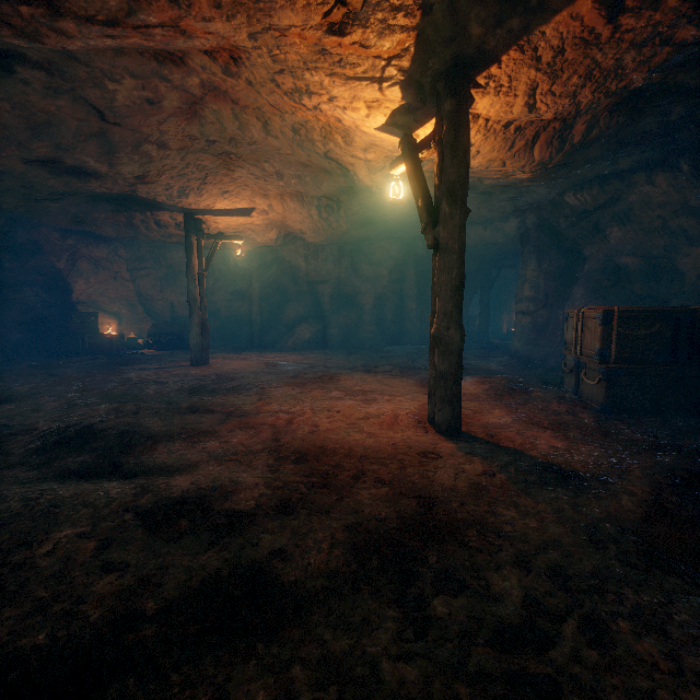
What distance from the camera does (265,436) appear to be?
15.5 feet

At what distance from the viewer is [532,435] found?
466 cm

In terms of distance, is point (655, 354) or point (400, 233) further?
point (400, 233)

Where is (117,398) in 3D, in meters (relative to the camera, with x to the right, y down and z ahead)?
(-4.65, 0.97, 7.00)

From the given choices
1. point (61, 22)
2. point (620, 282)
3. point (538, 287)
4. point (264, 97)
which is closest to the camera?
point (61, 22)

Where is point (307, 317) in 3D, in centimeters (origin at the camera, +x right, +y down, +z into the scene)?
(-212, -163, 1766)

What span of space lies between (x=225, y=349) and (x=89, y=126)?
1009 centimetres

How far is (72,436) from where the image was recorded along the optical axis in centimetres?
473

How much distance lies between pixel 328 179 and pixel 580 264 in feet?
28.6

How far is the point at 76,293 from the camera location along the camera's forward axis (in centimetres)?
1656

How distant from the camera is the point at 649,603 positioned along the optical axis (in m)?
2.02

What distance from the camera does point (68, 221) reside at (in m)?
11.1

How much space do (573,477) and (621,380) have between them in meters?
3.18

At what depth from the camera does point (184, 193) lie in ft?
31.3

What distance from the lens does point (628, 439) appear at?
4.58 meters

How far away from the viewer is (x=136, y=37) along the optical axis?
4062 mm

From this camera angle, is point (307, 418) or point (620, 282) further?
point (620, 282)

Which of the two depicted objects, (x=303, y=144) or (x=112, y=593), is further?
(x=303, y=144)

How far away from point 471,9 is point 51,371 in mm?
11355

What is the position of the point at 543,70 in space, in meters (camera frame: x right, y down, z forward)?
(2.45, -3.54, 4.43)

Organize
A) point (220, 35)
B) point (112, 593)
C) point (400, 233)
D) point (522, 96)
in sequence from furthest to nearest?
point (400, 233)
point (522, 96)
point (220, 35)
point (112, 593)

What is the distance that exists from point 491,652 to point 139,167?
10.0 m

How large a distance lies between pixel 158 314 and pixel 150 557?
19.5m
